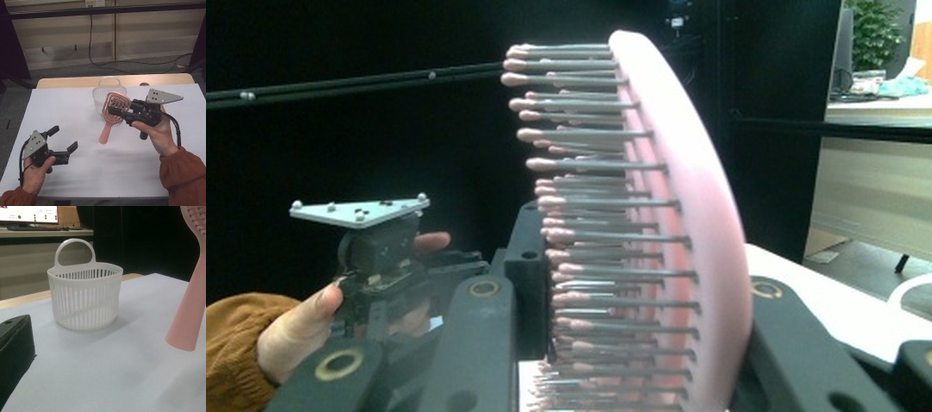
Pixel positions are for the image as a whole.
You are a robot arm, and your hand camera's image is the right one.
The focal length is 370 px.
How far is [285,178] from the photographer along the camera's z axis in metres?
1.047

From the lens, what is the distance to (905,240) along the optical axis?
4.183 feet

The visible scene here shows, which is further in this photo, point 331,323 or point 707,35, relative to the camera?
point 707,35

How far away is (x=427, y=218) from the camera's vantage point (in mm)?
1231

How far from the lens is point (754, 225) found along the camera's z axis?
1404 millimetres

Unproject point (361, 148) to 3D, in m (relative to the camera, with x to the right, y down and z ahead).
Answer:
(-0.616, -0.168, 1.101)

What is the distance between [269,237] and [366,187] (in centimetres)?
29.0

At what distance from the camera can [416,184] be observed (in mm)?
1187

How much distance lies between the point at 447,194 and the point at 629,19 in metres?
0.893

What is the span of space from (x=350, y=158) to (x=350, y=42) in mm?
327

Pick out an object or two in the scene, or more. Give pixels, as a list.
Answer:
- bristles [592,257]

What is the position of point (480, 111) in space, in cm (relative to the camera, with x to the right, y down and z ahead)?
(-28.4, -30.6, 120.8)

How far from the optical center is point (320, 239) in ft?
3.664

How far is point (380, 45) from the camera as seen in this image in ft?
3.487

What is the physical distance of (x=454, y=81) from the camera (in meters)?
1.154

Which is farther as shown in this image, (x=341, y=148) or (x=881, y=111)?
(x=881, y=111)

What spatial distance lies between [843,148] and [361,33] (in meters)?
1.681

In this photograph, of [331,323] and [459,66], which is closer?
[331,323]
